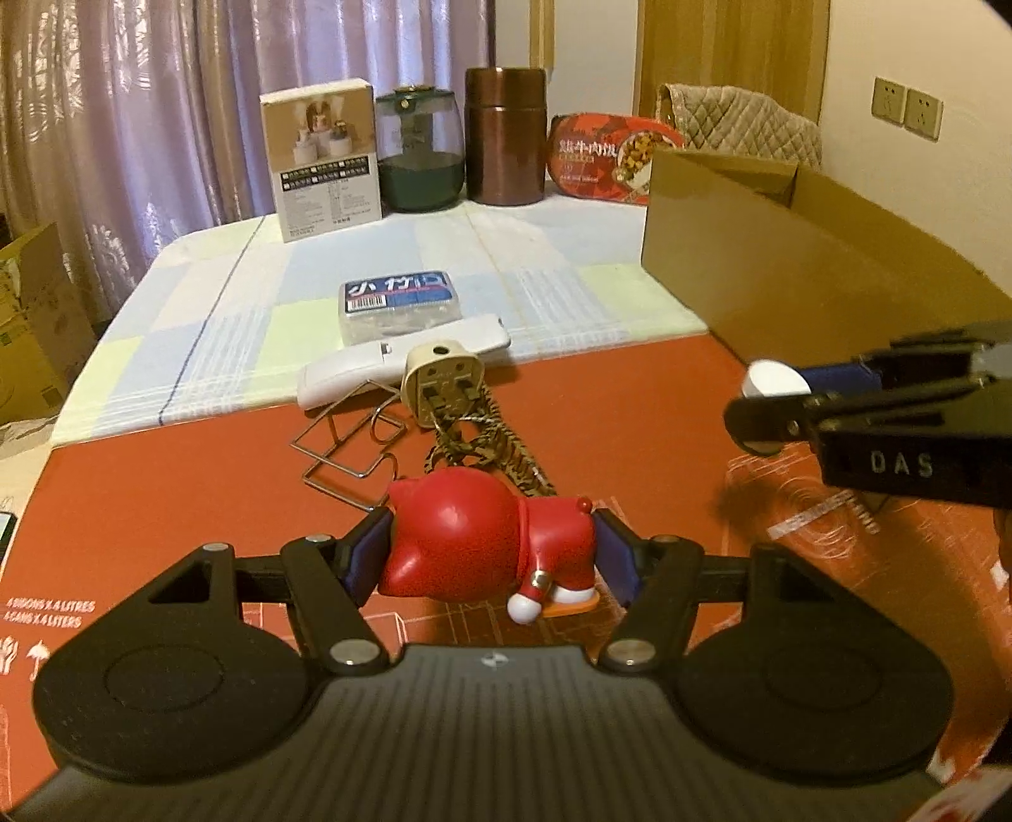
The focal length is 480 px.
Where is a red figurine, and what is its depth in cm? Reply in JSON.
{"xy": [468, 540], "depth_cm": 12.6}
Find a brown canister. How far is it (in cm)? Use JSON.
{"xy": [504, 101], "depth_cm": 50.7}
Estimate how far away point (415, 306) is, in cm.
31.3
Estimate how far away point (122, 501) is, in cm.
23.1
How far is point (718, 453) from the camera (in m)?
0.268
